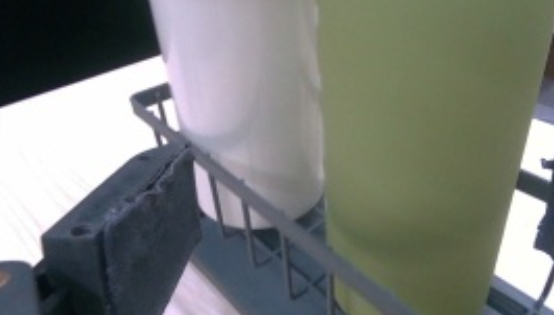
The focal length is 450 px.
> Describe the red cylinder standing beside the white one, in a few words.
It's green, not red
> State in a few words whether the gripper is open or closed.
It is open
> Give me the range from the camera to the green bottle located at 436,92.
About 11.2 centimeters from the camera.
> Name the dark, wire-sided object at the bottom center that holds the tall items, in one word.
Basket
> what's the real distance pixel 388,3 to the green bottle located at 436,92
Close to 2.6 centimeters.
